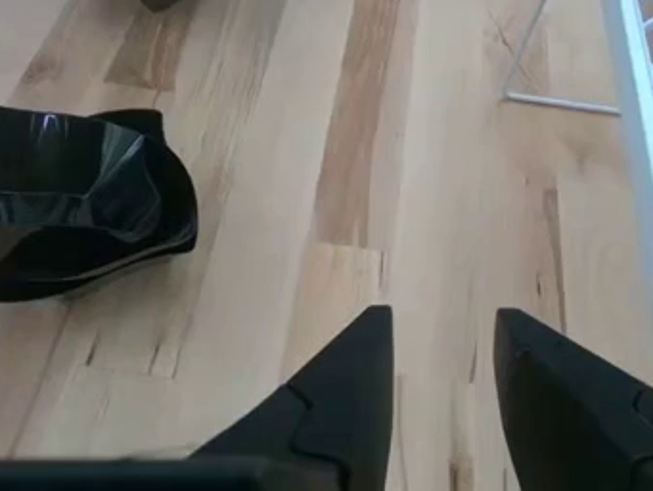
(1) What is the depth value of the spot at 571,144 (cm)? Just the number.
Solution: 35.8
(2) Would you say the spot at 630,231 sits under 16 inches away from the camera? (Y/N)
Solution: Y
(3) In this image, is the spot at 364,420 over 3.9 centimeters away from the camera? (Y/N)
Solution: Y
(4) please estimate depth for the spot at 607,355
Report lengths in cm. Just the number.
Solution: 28.8
